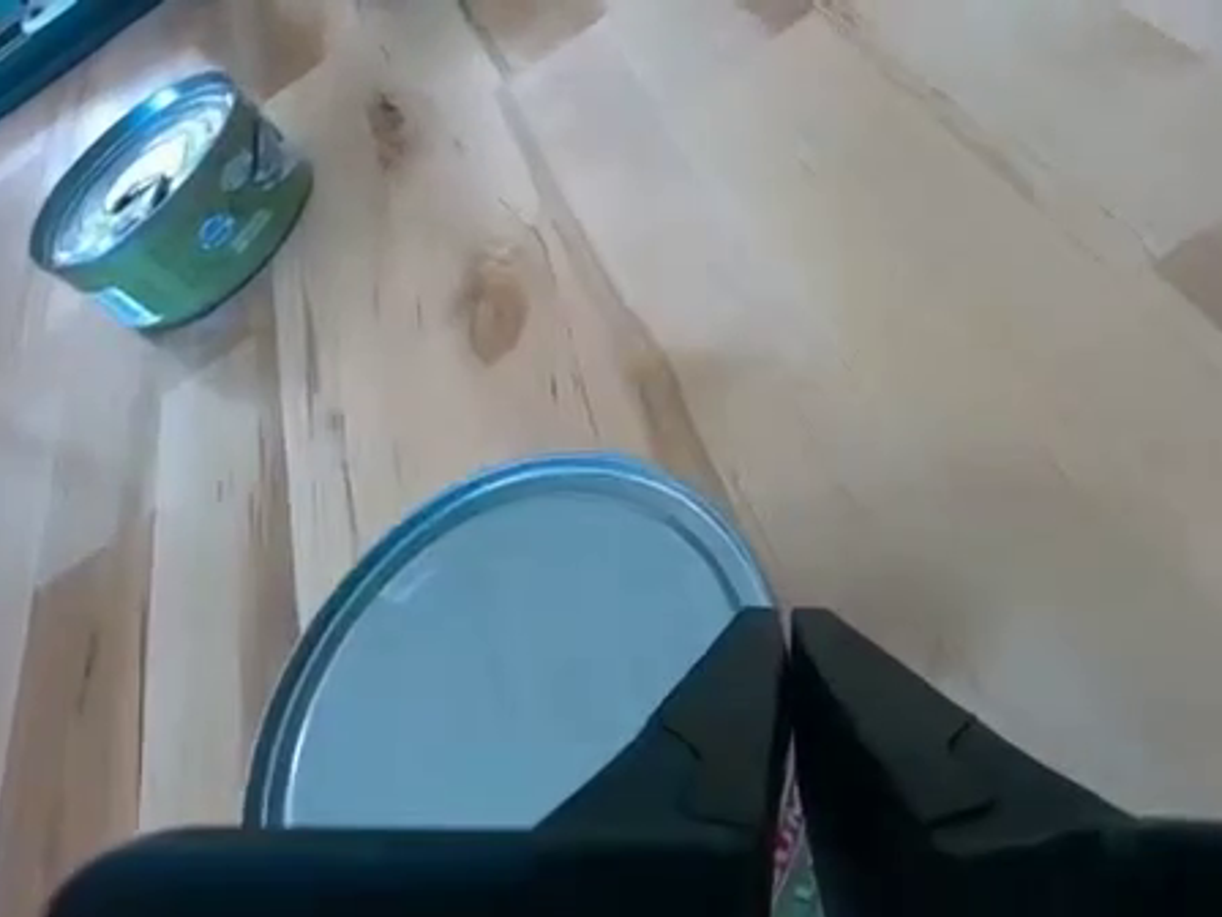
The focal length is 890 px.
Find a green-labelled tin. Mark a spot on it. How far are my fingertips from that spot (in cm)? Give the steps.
Where the fingertips would meet: pixel (794, 653), depth: about 11.0 cm
Green-labelled tin: pixel (170, 214), depth: about 25.8 cm
Ahead = object depth - fingertip depth = 25.8 - 11.0 = 14.8 cm
Right of the fingertips: about -17.0 cm
Down from the fingertips: about -10.3 cm
Distance = sqrt(ahead^2 + right^2 + down^2) = sqrt(14.8^2 + (-17.0)^2 + (-10.3)^2) = 24.8 cm
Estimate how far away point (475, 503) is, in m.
0.15
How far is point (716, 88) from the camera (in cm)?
23.0
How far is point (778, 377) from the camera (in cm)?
17.5
